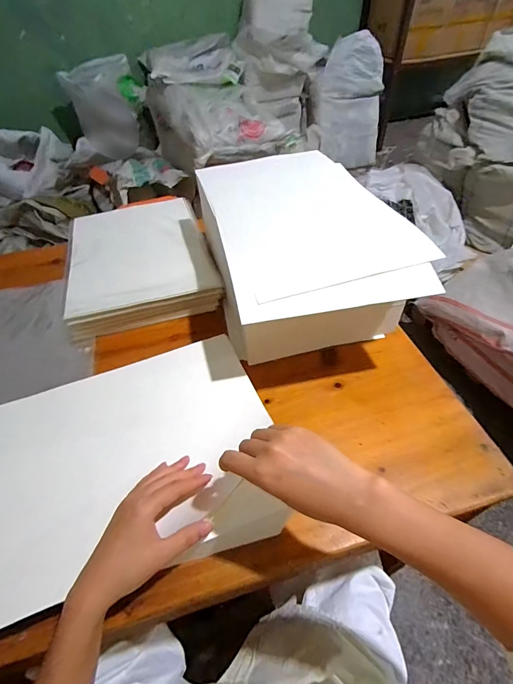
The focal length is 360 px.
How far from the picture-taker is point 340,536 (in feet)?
1.384

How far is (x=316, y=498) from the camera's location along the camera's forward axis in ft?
0.970

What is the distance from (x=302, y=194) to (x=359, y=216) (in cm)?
12.1

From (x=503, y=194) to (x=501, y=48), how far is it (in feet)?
1.903

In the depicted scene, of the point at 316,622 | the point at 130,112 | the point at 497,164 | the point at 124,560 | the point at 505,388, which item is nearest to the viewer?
the point at 124,560

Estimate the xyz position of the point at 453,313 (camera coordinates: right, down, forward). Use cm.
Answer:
(69.4, -10.4, 129.9)

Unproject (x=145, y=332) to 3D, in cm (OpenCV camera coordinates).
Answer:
(-19.9, -1.8, 62.7)

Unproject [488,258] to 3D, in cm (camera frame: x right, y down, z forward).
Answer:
(90.3, -32.9, 143.1)

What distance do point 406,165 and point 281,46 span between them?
0.892m

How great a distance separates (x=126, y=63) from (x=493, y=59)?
1892mm

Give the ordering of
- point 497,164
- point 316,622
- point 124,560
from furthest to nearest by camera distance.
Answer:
point 497,164, point 316,622, point 124,560

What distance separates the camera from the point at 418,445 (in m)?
0.503

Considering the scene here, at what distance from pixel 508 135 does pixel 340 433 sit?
5.492 feet

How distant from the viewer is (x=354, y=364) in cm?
58.9

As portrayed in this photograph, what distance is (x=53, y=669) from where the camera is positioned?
0.305 metres

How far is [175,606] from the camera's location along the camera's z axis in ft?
1.272

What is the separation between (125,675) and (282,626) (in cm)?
22.3

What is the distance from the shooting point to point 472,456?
1.605 ft

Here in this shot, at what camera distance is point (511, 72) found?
59.01 inches

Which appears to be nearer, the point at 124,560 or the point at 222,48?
the point at 124,560

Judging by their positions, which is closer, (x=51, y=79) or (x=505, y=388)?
(x=505, y=388)

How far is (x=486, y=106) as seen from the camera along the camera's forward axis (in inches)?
60.96

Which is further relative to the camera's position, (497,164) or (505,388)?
(497,164)
